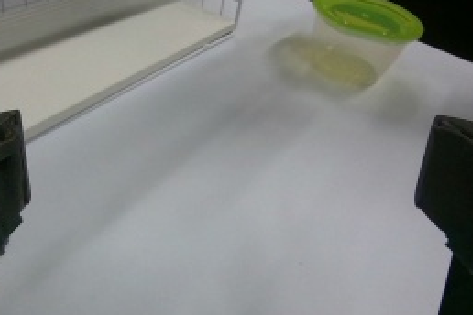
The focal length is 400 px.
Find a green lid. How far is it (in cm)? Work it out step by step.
Position in the image: (367, 17)
Endpoints: (314, 4), (421, 29)
Size in the image = sqrt((421 - 314)^2 + (29 - 4)^2) = 110 px
True size ≈ 10.1 cm
Depth = focal length * true size / size in the image = 400 * 10.1 / 110 = 36.7 cm
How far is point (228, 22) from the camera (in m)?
0.43
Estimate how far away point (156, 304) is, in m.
0.19
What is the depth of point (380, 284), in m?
0.22
